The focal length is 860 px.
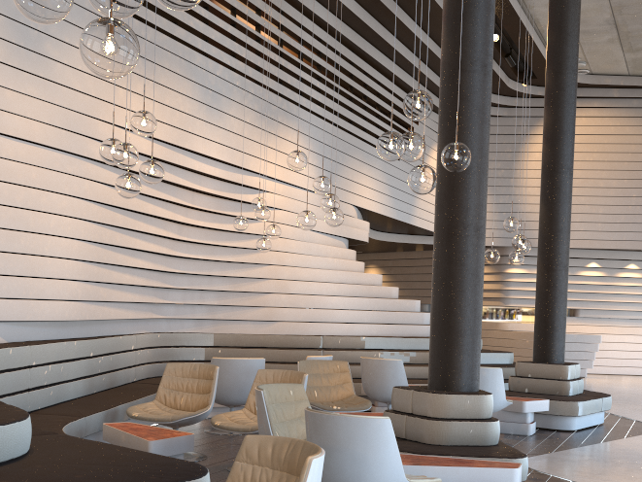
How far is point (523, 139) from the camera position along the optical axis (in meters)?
18.2

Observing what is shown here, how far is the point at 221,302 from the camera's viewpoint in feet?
35.2

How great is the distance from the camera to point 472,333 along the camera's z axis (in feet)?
19.9

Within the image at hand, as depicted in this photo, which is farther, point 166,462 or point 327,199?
point 327,199

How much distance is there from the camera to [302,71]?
11.8 m

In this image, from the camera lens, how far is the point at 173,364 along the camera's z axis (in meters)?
7.34

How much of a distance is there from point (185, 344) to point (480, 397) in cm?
547

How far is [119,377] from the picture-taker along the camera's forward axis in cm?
890

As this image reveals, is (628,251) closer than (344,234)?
No

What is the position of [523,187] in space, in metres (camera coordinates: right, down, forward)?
(4.26, -1.12, 18.10)

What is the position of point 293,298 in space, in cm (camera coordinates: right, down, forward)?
(-35, 76, 1119)

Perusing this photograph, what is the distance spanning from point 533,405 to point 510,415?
0.27 meters

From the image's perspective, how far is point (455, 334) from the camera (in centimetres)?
604

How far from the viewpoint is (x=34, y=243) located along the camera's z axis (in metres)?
7.09

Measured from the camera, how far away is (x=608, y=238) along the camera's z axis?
17.7 m

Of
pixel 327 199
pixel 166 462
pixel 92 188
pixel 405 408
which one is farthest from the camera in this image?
pixel 92 188

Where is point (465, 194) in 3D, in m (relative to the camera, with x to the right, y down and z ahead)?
(1.02, -0.32, 6.11)

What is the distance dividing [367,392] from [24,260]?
3.90 m

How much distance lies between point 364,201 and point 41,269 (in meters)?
7.40

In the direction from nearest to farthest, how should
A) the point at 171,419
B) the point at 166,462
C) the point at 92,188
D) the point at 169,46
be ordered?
the point at 166,462, the point at 171,419, the point at 92,188, the point at 169,46

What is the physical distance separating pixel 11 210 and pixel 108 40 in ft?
15.6

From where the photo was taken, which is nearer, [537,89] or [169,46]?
[169,46]

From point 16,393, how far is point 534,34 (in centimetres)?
1141
